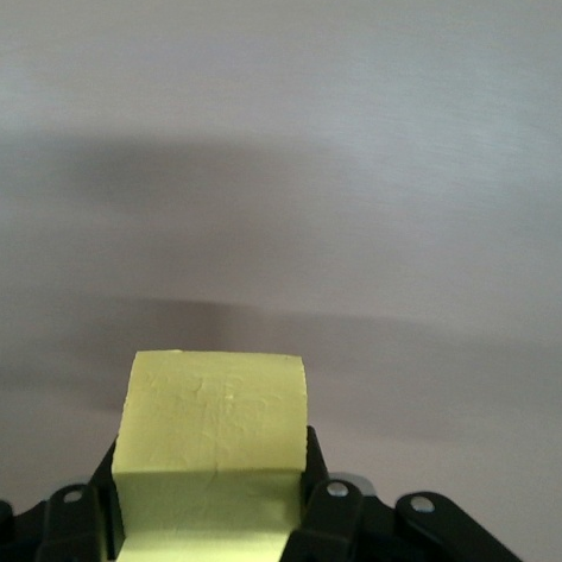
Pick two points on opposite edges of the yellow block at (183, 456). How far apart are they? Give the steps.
Actual size: about 5.1 cm
Edge pixels: (114, 456), (304, 456)
Size in the image = 304 - 114 = 190 px
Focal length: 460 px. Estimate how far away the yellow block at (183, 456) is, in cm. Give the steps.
Depth = focal length * actual size / size in the image = 460 * 5.1 / 190 = 12.3 cm
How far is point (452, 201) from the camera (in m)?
0.230
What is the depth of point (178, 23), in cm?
21.8
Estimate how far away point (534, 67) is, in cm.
21.2
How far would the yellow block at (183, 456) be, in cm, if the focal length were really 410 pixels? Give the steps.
Depth = focal length * actual size / size in the image = 410 * 5.1 / 190 = 11.0 cm
